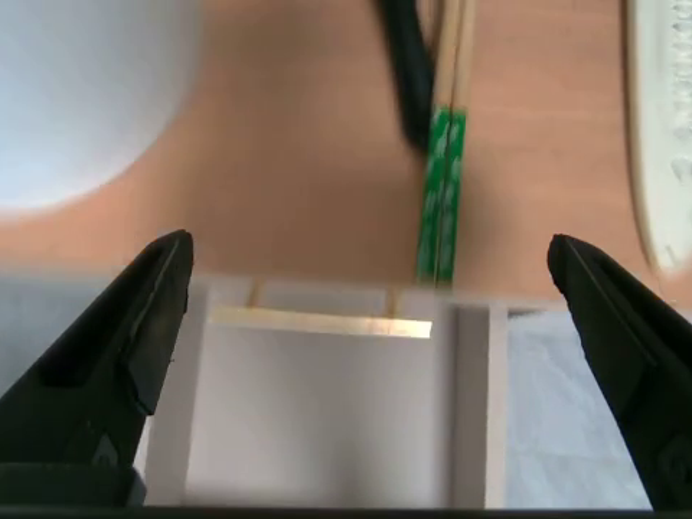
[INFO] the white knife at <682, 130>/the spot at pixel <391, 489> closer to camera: the white knife at <682, 130>
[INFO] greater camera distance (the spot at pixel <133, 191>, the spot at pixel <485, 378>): the spot at pixel <485, 378>
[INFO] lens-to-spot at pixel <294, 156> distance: 22.1 cm
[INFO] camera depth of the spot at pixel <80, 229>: 20.9 cm
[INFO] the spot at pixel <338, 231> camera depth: 21.5 cm
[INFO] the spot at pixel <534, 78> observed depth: 23.6 cm
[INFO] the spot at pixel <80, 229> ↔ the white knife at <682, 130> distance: 28.4 cm
